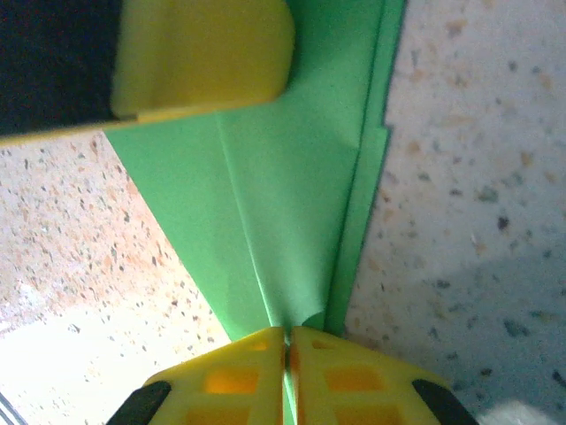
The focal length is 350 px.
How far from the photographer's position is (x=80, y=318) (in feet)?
0.492

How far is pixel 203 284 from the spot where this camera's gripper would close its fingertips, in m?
0.031

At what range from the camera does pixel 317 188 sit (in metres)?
0.076

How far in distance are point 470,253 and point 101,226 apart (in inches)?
4.56

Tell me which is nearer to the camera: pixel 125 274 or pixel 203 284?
pixel 203 284

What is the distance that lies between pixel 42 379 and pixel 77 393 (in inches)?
1.36

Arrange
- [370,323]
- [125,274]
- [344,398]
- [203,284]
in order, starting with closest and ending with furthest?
[344,398], [370,323], [203,284], [125,274]

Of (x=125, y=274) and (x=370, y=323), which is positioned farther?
(x=125, y=274)

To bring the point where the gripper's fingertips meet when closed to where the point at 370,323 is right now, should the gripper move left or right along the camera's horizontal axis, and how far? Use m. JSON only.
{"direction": "right", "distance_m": 0.019}

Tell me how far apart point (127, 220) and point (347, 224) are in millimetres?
76

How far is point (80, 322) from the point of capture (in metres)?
0.150

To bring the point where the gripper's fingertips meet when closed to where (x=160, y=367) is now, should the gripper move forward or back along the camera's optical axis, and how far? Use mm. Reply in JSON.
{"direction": "forward", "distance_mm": 36}

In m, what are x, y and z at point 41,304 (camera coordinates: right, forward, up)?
(-0.117, 0.165, -0.042)

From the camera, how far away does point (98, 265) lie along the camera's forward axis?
131mm

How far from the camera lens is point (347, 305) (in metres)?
0.082

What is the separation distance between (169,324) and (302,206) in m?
0.071

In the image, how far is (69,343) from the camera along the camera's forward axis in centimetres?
16.2

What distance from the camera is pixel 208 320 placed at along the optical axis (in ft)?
0.356

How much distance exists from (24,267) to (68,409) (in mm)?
82

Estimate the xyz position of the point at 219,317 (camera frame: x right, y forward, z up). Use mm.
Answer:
(-20, 105, -31)

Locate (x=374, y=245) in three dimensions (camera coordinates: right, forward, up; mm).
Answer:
(20, 75, -6)

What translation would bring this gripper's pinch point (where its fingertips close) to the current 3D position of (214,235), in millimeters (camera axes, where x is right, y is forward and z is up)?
(-21, 3, 29)

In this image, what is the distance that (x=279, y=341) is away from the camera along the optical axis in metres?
0.080

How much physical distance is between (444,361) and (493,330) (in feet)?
0.043

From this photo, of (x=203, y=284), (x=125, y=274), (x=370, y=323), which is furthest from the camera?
(x=125, y=274)

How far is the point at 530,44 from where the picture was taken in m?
0.053

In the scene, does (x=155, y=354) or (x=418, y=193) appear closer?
(x=418, y=193)
